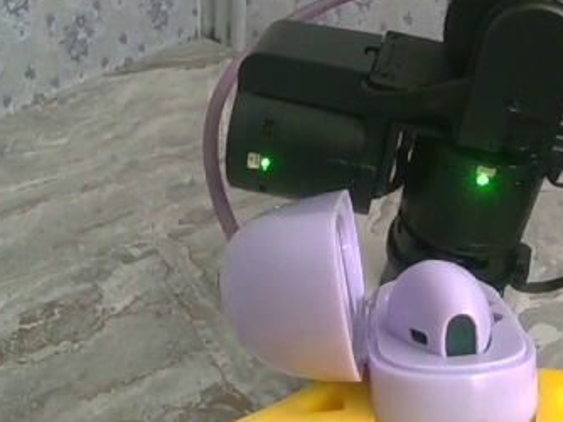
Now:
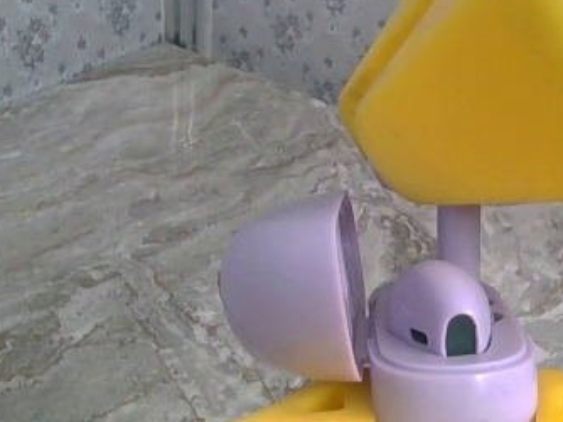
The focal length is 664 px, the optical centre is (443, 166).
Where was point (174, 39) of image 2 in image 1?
[209, 34]
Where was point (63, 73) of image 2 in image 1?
[106, 66]
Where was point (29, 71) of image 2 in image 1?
[75, 64]
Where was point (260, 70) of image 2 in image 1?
hidden
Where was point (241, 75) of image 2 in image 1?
hidden
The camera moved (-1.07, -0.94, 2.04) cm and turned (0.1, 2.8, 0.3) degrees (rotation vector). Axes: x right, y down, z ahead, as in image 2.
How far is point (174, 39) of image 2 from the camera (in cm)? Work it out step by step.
Same point in image 1: (209, 34)
Lens distortion: small
Without the rotation = (209, 34) rotated by (-0.1, -2.8, -0.3) degrees = (171, 34)
Disparity in y = 34 − 39 = -5 px, too small to triangulate
Depth by eye ≈ 80.1 cm
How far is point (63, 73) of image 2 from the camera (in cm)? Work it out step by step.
Same point in image 1: (106, 66)
Lens distortion: small
Without the rotation = (106, 66) rotated by (-0.1, -2.8, -0.3) degrees = (64, 66)
Disparity in y = 66 − 73 = -7 px, too small to triangulate
Depth by eye ≈ 67.0 cm
